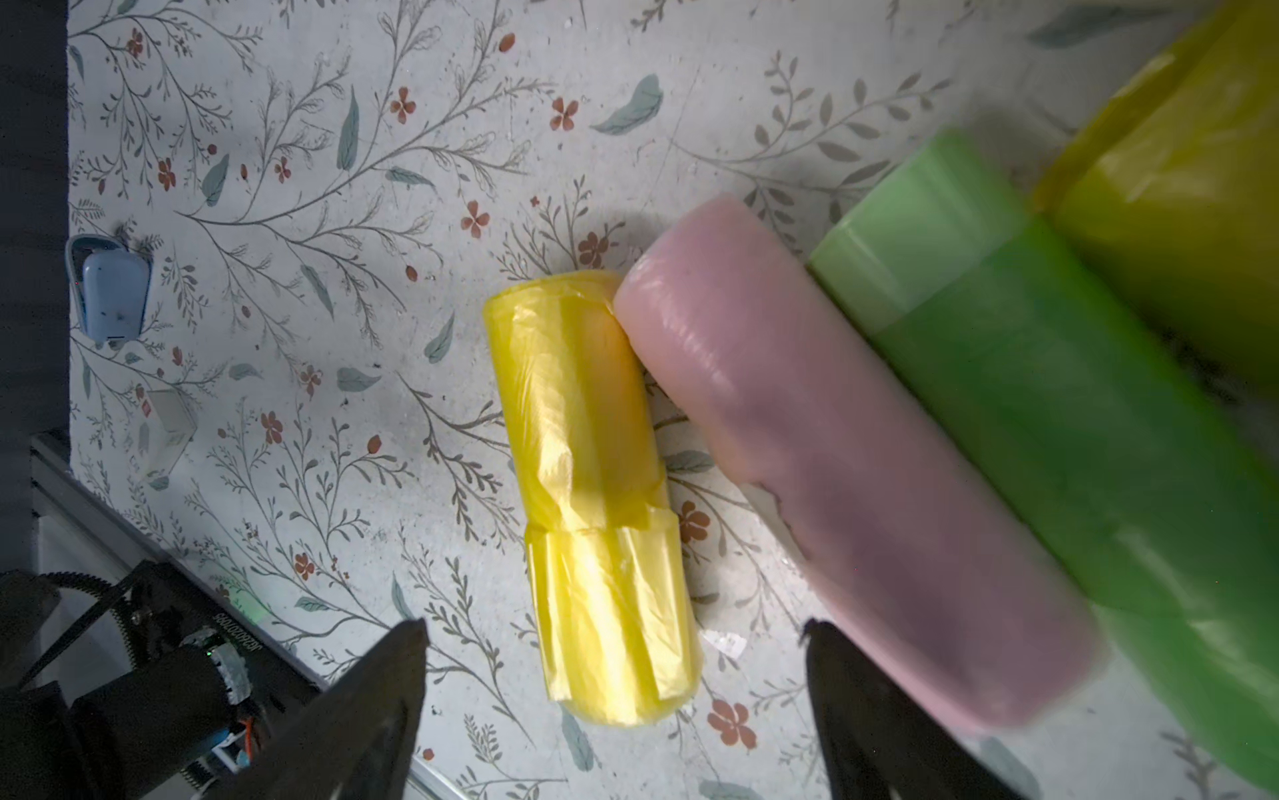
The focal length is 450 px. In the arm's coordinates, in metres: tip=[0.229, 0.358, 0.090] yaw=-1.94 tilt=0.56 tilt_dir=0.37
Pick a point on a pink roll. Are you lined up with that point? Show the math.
Pink roll: at (831, 451)
Going straight down, the gripper lands at: (683, 556)
Gap right in the picture ≈ 0.041 m
Gap up in the picture ≈ 0.036 m
Picture right, in the arm's axes = (cos(yaw), sin(yaw)) = (cos(-1.94), sin(-1.94)) = (-0.361, -0.933)
Picture up, in the arm's axes = (-sin(yaw), cos(yaw)) = (0.933, -0.361)
Move = gap right × picture right + gap up × picture up = 0.041 × (-0.361, -0.933) + 0.036 × (0.933, -0.361) = (0.019, -0.051) m
New position = tip + move = (0.229, 0.358) + (0.019, -0.051) = (0.248, 0.307) m
Distance to move = √(0.019² + (-0.051)²) = 0.054 m
Lined up (within 0.02 m)? 0.054 ≥ 0.02, so no
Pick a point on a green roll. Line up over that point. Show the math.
Green roll: at (1037, 389)
Going straight down, the gripper lands at: (683, 556)
Gap right in the picture ≈ 0.082 m
Gap up in the picture ≈ 0.051 m
Picture right, in the arm's axes = (cos(yaw), sin(yaw)) = (cos(-1.94), sin(-1.94)) = (-0.361, -0.933)
Picture up, in the arm's axes = (-sin(yaw), cos(yaw)) = (0.933, -0.361)
Move = gap right × picture right + gap up × picture up = 0.082 × (-0.361, -0.933) + 0.051 × (0.933, -0.361) = (0.018, -0.095) m
New position = tip + move = (0.229, 0.358) + (0.018, -0.095) = (0.247, 0.263) m
Distance to move = √(0.018² + (-0.095)²) = 0.097 m
Lined up already (within 0.02 m)? 0.097 ≥ 0.02, so no
